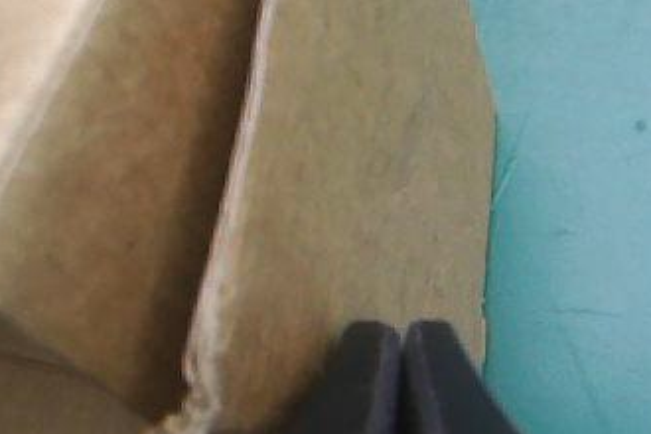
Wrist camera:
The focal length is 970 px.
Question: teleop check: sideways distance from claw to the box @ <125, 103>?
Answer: Roughly 2.5 centimeters left for the box @ <125, 103>.

